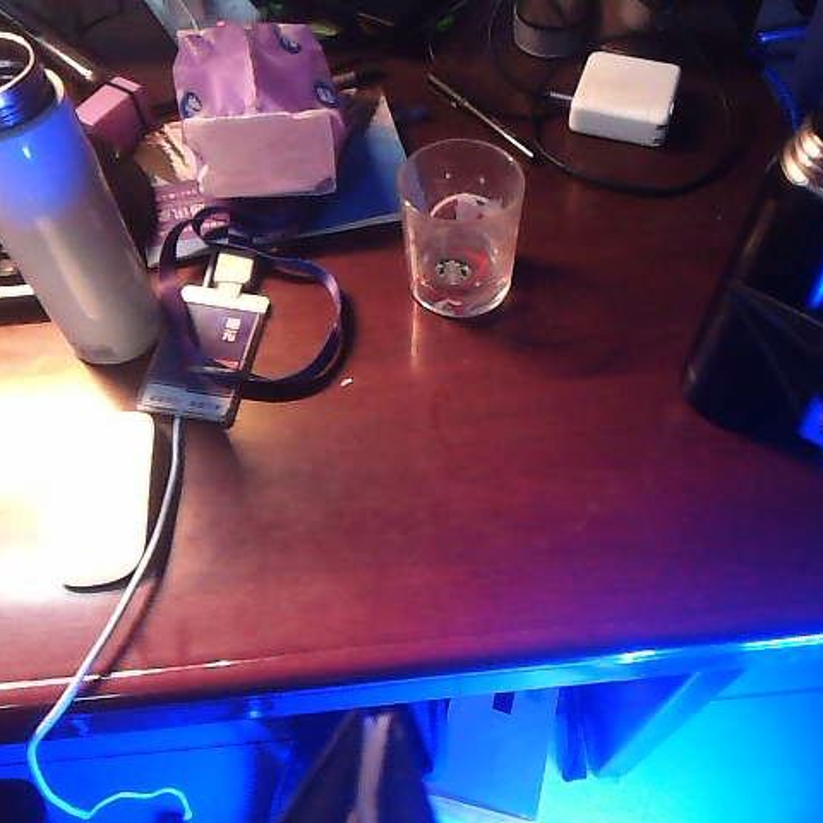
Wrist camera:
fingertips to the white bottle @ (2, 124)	205 millimeters to the left; 20 millimeters up; 323 millimeters forward
